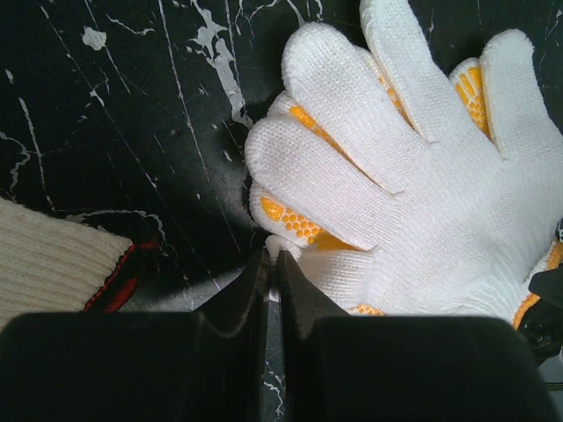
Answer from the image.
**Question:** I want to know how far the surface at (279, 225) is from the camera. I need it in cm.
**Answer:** Somewhere near 14.5 centimeters.

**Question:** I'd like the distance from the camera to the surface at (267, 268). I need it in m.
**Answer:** 0.139 meters from the camera.

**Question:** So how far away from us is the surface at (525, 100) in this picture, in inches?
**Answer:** Roughly 7.0 inches from the viewpoint.

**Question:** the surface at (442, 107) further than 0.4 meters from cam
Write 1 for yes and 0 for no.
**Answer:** 0

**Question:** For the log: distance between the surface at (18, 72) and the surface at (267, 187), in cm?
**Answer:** 8.6 centimeters

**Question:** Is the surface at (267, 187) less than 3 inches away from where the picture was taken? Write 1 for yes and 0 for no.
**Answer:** 0

